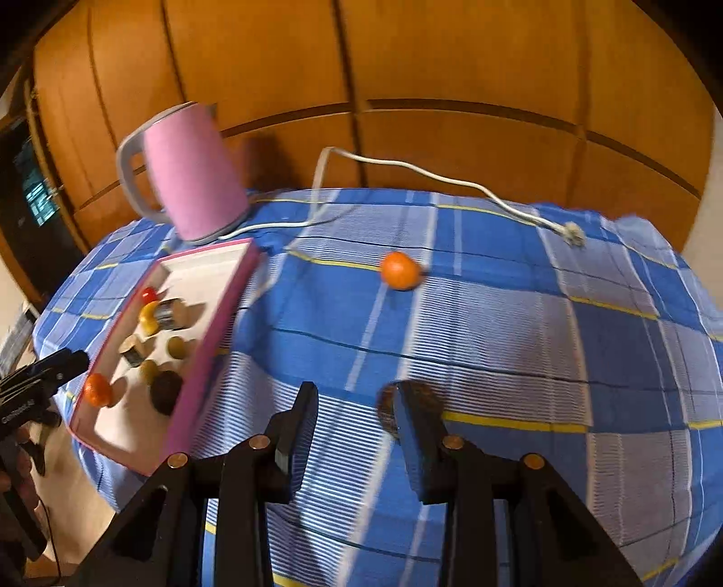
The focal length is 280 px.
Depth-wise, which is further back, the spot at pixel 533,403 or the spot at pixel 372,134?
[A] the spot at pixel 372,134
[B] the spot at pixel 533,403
A
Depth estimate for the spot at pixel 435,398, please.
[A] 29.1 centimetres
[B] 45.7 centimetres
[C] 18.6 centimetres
C
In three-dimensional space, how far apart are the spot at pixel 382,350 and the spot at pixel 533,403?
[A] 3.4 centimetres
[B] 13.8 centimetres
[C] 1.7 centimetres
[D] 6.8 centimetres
B
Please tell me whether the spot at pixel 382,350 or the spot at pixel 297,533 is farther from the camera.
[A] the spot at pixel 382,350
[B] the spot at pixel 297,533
A
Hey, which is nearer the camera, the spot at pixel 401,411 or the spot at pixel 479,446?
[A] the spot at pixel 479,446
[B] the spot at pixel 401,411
B
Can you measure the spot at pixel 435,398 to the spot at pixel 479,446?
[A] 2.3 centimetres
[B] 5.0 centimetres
B
